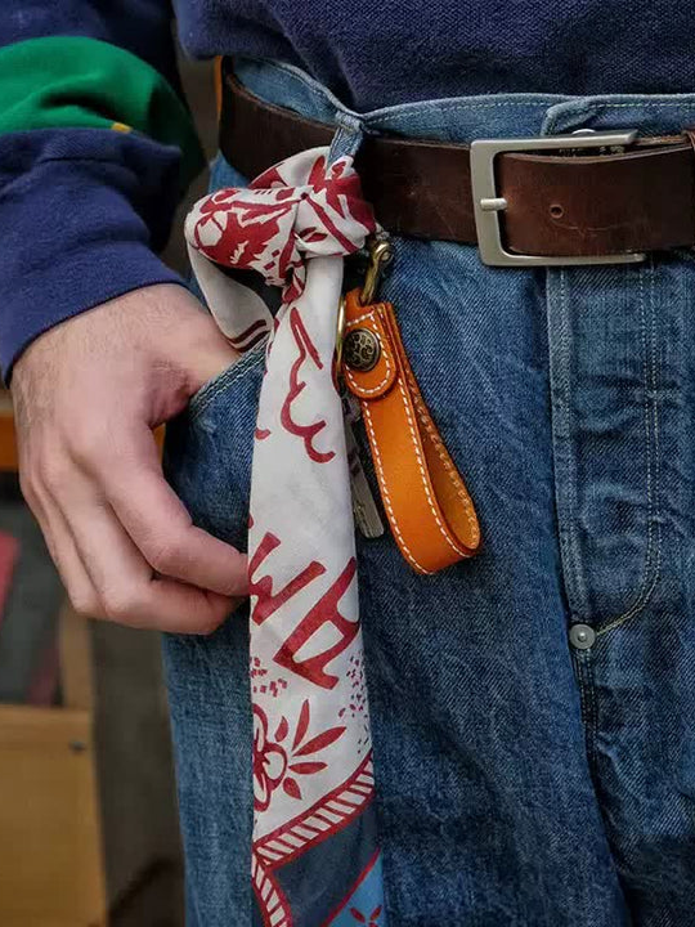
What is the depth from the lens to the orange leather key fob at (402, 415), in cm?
68.8
